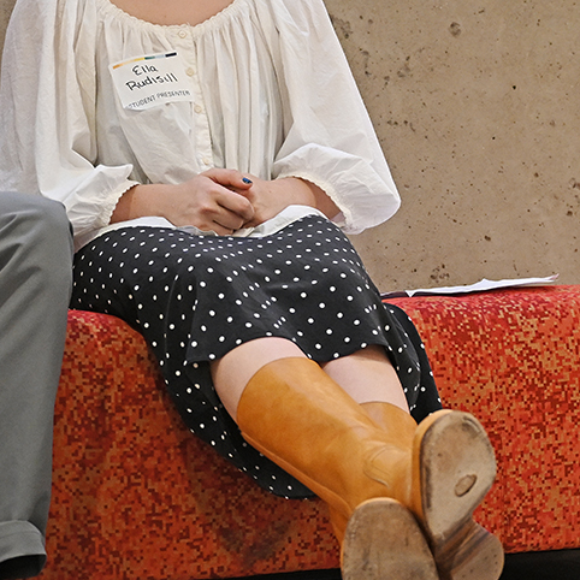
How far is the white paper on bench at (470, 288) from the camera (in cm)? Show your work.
Endpoints: (382, 297), (558, 277)
True size ≈ 26.0 cm
Apparent size = √((558 − 382)² + (297 − 277)²) = 177 px
Focal length ≈ 1660 px
Distance = focal length × true size / apparent size = 1660 × 26.0 / 177 = 243.8 cm
